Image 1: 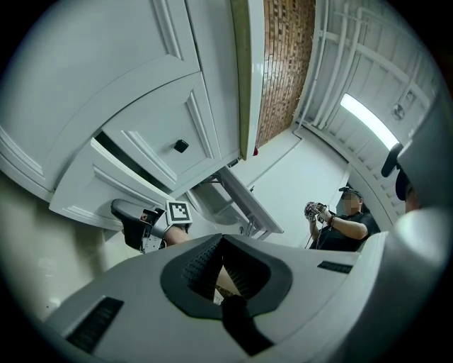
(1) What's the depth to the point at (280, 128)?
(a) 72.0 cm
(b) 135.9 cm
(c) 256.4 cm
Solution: b
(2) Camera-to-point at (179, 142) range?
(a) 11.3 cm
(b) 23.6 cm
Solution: b
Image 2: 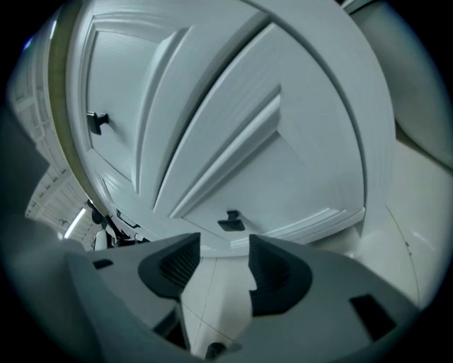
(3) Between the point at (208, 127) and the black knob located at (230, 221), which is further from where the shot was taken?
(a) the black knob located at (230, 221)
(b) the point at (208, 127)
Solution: a
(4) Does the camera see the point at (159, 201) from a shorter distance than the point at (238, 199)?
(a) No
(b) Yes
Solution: a
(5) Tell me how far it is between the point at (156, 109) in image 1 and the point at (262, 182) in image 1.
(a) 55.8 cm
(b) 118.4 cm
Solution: b
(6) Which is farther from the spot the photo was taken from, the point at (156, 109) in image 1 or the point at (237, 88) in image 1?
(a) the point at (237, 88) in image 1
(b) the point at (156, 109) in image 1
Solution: a
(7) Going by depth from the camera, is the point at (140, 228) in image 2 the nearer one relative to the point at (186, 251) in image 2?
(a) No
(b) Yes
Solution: a
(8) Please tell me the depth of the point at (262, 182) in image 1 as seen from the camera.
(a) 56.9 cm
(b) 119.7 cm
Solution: b
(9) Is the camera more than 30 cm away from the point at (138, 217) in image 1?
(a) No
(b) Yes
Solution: a
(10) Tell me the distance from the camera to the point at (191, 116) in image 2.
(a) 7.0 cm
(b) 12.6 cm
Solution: a
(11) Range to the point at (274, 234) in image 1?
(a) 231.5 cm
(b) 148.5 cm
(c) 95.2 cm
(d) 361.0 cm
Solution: c
